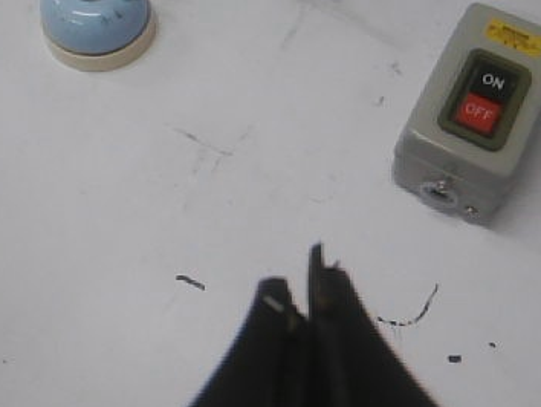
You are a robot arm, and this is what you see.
**If I'm looking through this camera, how far away is the bell at column 95, row 11? Use meters.**
Close to 0.399m.

**Camera distance of the switch box at column 479, row 110? Use meters.**
Maybe 0.355m.

**camera distance: the spot at column 317, row 358 less than the spot at column 485, row 45? (Y/N)**
Y

**Let me know the depth of the spot at column 42, row 202. Use meters.**
Roughly 0.389m.

**Estimate the camera's range to the spot at column 214, row 338. Use meters.**
Close to 0.362m.

**From the camera, how far is the spot at column 194, row 306? Use meters.**
0.368m from the camera.

**Estimate the distance between the camera and the spot at column 164, row 404. Use meters.**
About 0.349m.

